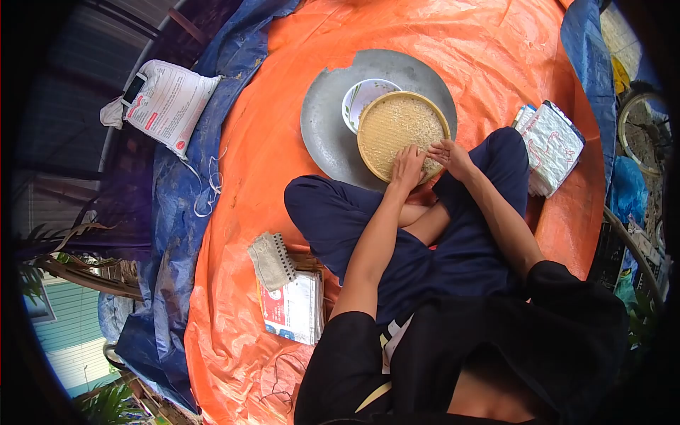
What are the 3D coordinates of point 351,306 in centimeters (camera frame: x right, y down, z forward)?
(0.6, 15.0, 29.8)

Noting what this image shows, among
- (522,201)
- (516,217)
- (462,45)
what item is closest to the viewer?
(516,217)

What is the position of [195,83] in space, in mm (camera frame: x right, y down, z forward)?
(-678, -542, 674)

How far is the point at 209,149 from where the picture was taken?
0.781m

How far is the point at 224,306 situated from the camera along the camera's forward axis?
0.747m

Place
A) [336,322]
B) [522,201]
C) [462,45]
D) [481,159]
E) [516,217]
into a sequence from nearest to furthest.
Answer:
[336,322]
[516,217]
[522,201]
[481,159]
[462,45]

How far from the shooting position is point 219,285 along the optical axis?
74.3 centimetres

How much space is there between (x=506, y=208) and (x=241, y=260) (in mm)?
847

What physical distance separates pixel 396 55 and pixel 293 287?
2.697 ft

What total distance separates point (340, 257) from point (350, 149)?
36.2cm

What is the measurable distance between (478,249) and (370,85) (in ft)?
1.797

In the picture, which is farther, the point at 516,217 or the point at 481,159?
the point at 481,159

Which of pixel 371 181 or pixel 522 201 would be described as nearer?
pixel 522 201

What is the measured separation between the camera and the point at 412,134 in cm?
58.3

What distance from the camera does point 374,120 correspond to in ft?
1.887

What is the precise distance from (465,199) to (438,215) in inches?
3.28

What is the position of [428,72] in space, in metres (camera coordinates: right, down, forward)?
(0.265, -0.437, 0.585)

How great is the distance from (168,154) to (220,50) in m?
0.563

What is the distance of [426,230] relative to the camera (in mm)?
522

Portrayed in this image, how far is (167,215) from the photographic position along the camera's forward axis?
79.9 centimetres

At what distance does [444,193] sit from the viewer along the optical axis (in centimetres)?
55.1

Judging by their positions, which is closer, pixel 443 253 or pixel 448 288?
pixel 448 288

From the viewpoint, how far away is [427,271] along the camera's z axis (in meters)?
0.405
